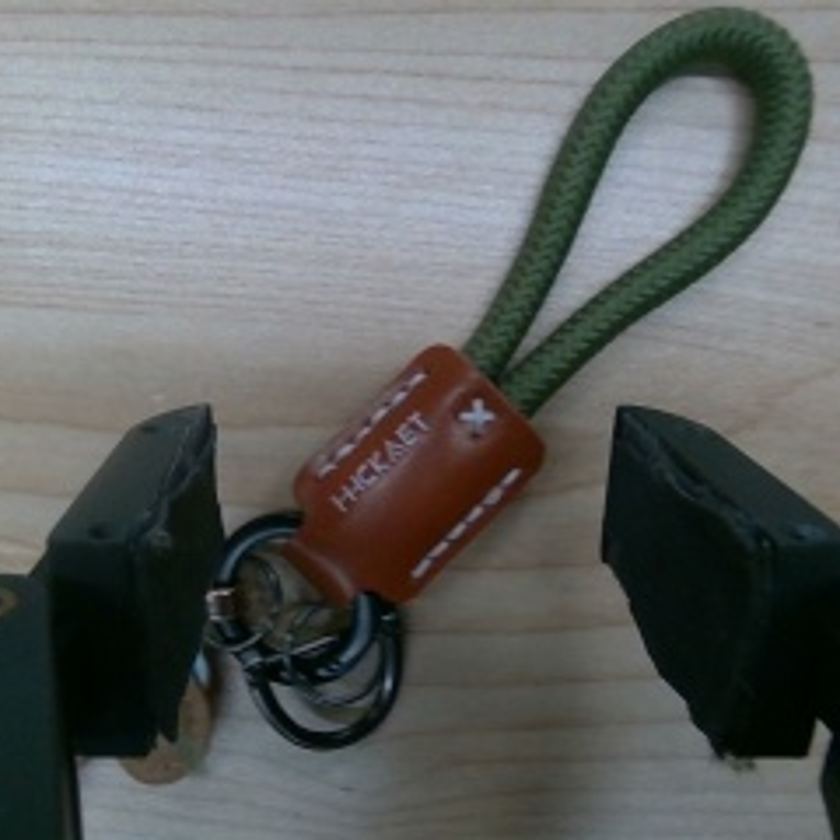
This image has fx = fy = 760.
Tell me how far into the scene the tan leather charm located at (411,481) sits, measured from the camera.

About 0.108 metres.

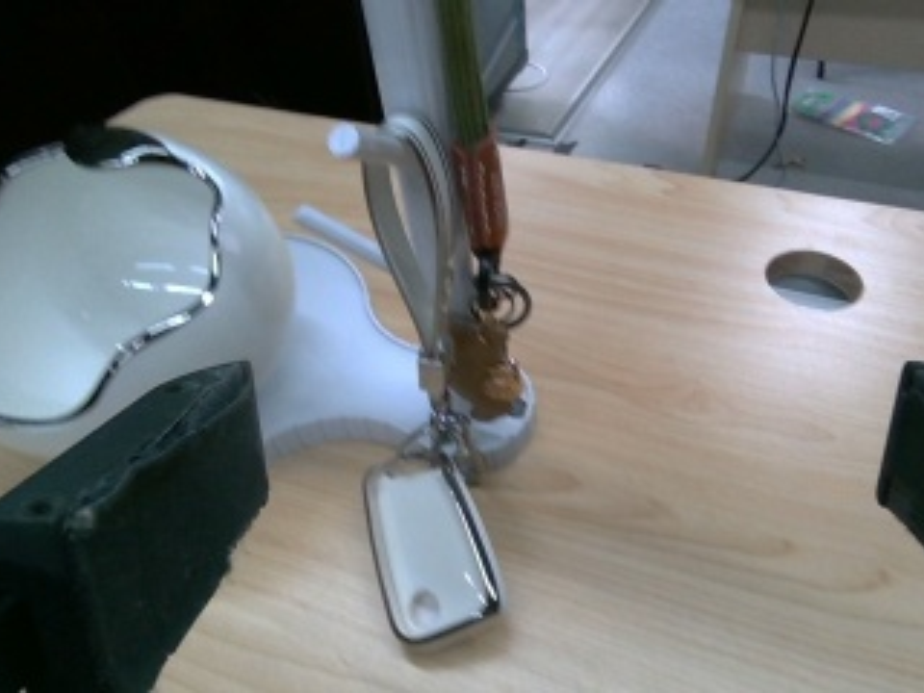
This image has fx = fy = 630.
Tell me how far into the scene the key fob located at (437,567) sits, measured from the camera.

About 0.214 metres.

